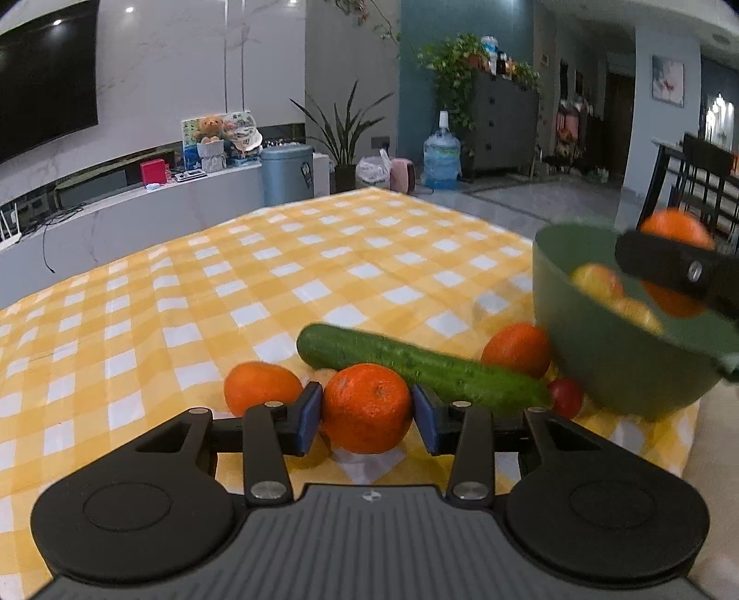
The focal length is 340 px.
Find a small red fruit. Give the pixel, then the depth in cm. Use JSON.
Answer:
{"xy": [566, 397], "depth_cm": 18.3}

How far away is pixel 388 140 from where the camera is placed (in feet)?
7.485

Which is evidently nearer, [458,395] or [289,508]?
[289,508]

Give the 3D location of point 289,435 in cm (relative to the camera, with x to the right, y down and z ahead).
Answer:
(-2.5, 3.8, 9.6)

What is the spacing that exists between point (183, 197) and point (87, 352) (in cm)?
137.1

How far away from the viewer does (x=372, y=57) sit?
6.117 feet

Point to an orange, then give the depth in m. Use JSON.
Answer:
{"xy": [366, 407], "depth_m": 0.127}

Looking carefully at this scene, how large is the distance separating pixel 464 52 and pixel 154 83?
2133mm

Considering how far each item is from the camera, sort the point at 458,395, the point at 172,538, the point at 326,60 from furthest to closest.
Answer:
the point at 326,60 → the point at 458,395 → the point at 172,538

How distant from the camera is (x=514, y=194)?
95.54 inches

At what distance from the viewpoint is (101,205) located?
1156 mm

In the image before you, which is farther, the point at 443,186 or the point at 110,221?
the point at 443,186

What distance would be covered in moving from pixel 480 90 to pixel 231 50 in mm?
1843

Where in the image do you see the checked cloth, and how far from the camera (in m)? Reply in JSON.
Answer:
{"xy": [277, 277], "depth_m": 0.346}

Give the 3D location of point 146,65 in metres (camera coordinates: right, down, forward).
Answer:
(-1.090, -1.171, 1.080)

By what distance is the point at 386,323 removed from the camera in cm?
27.9

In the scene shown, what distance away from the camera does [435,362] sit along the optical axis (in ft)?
0.623

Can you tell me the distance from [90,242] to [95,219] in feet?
0.348

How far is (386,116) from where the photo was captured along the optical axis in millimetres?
2172

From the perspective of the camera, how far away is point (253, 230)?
46.2 cm

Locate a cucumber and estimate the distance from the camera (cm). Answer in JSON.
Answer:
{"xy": [415, 364], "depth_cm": 19.0}
